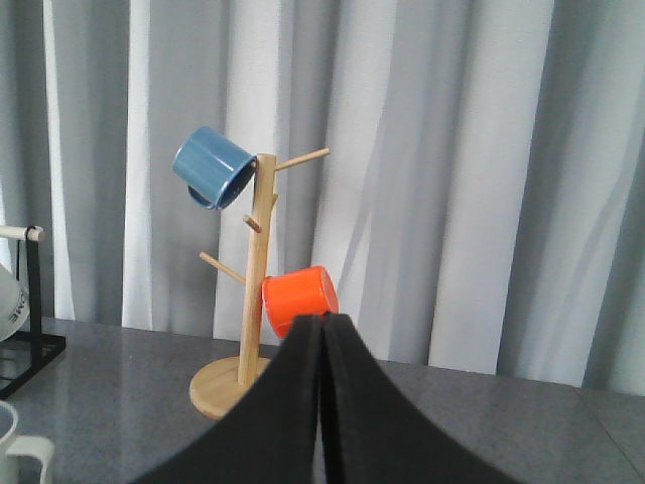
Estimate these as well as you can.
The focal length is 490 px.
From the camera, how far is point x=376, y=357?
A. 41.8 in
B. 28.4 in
B
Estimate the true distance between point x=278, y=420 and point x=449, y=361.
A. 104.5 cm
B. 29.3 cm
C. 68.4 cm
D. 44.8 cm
C
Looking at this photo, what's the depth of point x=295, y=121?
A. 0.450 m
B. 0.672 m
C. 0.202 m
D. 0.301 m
B
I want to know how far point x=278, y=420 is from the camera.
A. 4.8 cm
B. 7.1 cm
B
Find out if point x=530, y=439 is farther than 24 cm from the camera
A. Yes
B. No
A
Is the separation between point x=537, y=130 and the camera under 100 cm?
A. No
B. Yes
B
